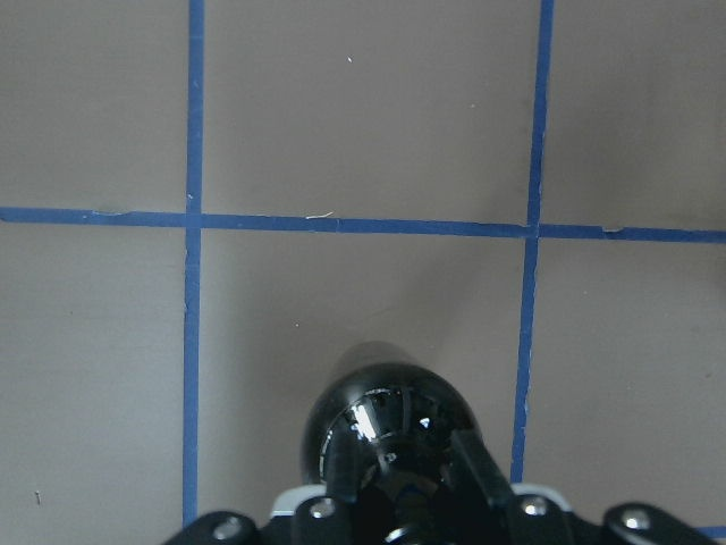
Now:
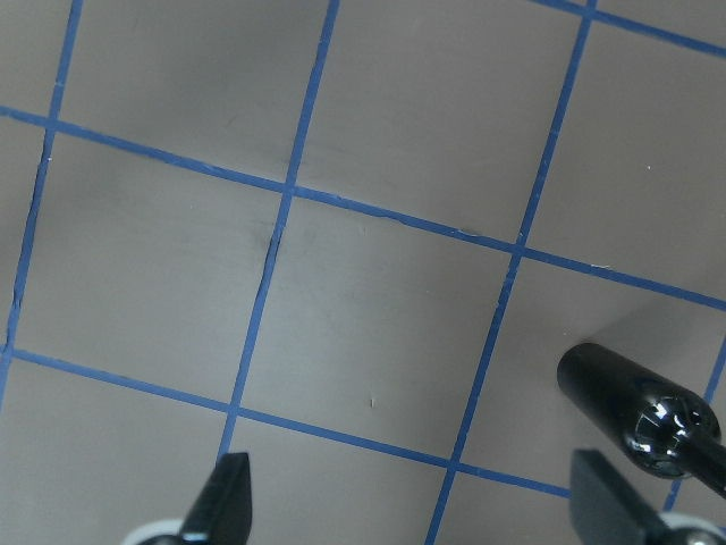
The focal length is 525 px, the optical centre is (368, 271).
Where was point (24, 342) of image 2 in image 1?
out of view
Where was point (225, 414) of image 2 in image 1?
out of view
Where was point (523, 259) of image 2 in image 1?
[204, 231]
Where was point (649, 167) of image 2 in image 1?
[349, 59]
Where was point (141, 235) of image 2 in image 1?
out of view
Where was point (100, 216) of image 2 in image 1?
out of view
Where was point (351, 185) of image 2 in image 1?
out of view
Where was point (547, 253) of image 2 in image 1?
[237, 215]
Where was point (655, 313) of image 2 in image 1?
[418, 265]
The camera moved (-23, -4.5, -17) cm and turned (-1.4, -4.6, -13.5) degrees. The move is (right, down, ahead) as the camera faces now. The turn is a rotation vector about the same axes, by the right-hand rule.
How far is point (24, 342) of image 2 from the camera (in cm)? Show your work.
Match in image 1: out of view, so can't triangulate
Depth by eye ≈ 53.9 cm
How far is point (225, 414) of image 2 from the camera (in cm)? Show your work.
Match in image 1: out of view, so can't triangulate
Depth by eye ≈ 55.0 cm
